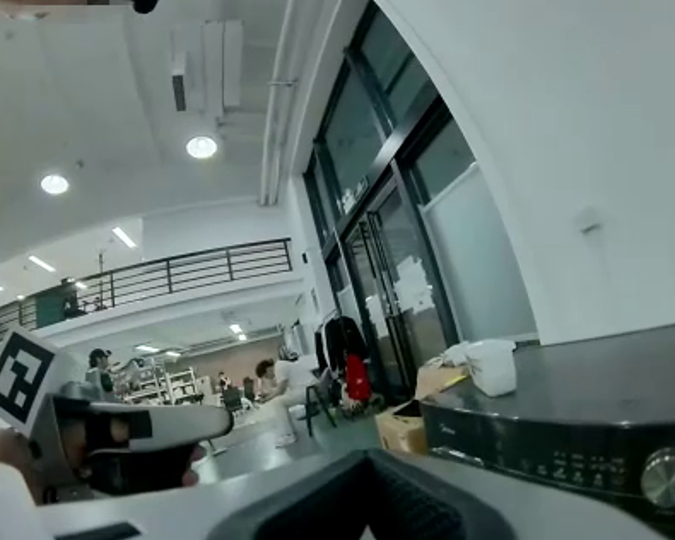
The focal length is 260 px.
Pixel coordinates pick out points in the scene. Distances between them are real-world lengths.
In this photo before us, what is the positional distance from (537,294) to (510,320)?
2.003 ft

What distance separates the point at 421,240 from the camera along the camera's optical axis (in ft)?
7.287

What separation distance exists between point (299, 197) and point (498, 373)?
5252 millimetres

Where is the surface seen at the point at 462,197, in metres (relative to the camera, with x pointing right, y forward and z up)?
(0.923, 1.828, 0.577)

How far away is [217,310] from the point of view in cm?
509.8

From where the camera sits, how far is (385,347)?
323.1cm

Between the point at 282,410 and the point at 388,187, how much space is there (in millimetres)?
2984

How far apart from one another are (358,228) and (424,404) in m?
3.114

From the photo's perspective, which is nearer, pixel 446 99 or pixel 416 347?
pixel 446 99

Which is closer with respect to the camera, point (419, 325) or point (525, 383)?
point (525, 383)

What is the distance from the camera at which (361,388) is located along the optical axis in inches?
119.45

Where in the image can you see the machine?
[624, 400]

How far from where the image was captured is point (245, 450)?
291.9 centimetres

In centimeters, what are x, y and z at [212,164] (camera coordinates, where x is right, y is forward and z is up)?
(-284.3, 567.7, 245.9)

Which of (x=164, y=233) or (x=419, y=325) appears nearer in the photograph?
(x=419, y=325)

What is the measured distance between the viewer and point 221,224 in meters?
5.941

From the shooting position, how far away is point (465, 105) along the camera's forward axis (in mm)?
1282

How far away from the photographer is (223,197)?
237.72 inches
